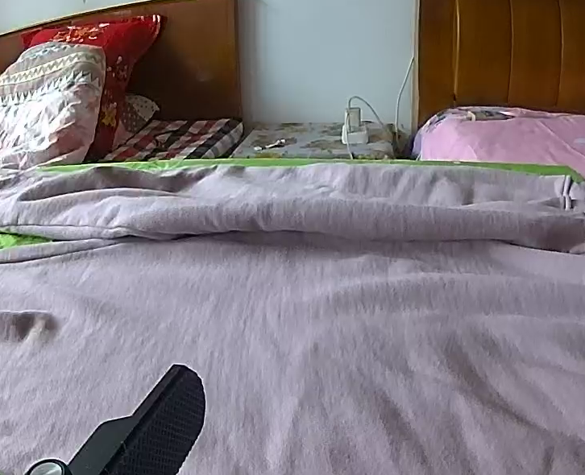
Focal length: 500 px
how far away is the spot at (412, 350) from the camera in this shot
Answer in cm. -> Somewhere near 29.1 cm.
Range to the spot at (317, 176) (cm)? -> Its depth is about 59.0 cm.
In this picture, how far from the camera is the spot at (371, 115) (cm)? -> 183.8 cm, roughly.
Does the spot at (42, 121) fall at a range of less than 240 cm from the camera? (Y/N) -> Y
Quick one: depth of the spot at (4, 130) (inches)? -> Roughly 57.6 in.
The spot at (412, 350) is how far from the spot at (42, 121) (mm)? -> ~1483 mm
